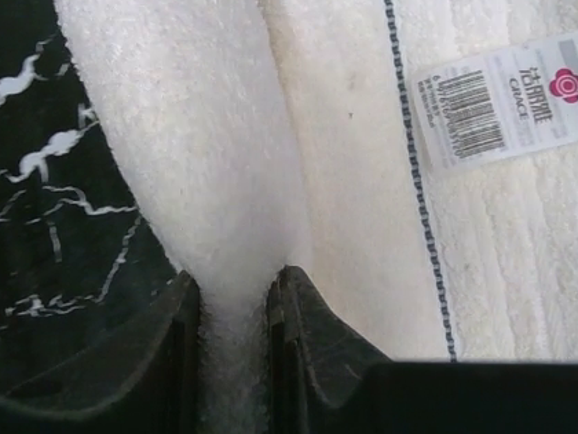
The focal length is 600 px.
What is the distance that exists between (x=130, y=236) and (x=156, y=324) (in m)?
0.122

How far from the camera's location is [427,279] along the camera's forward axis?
0.578 ft

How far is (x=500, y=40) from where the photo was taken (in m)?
0.174

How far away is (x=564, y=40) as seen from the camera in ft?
0.556

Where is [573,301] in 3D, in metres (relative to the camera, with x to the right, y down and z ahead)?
(0.079, 0.023, 0.167)

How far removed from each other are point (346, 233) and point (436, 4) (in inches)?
2.91

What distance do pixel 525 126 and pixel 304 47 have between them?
2.70 inches

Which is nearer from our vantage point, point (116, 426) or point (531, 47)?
point (116, 426)

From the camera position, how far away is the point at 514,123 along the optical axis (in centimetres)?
17.2

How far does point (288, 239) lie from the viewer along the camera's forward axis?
15.0 cm

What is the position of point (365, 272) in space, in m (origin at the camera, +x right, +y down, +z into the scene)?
(0.022, 0.016, 0.178)

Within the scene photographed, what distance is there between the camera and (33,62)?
231 millimetres

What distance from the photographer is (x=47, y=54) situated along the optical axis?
229 millimetres

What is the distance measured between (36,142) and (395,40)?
14.2 centimetres

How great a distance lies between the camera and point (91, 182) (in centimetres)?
22.2

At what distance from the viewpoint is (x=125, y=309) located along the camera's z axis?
0.217 m

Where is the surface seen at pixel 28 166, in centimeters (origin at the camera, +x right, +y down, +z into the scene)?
(-10.2, -2.0, 23.0)

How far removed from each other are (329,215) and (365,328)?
0.035 m

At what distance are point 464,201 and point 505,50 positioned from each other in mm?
45

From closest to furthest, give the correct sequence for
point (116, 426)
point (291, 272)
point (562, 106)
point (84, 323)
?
point (116, 426) → point (291, 272) → point (562, 106) → point (84, 323)

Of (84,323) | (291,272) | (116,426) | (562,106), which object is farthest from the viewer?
(84,323)

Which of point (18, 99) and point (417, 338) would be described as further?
point (18, 99)

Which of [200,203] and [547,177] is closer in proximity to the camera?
[200,203]
